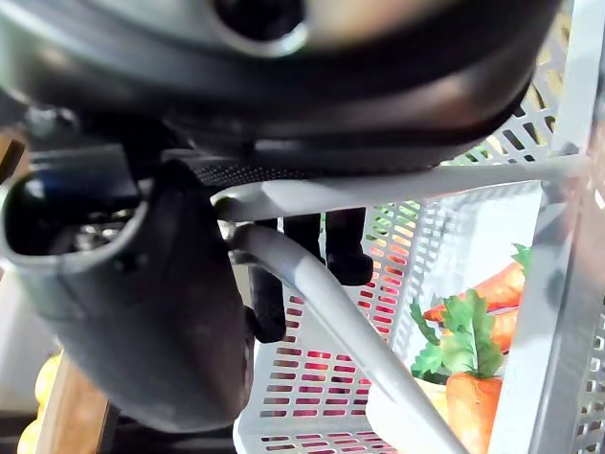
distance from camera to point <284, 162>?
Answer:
Point <284, 162> sits about 2.2 inches away.
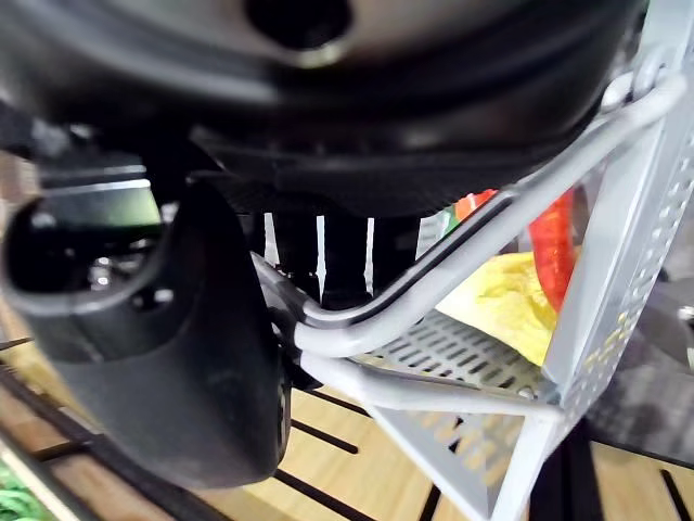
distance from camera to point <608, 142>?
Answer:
Point <608, 142> sits about 4.0 inches away.
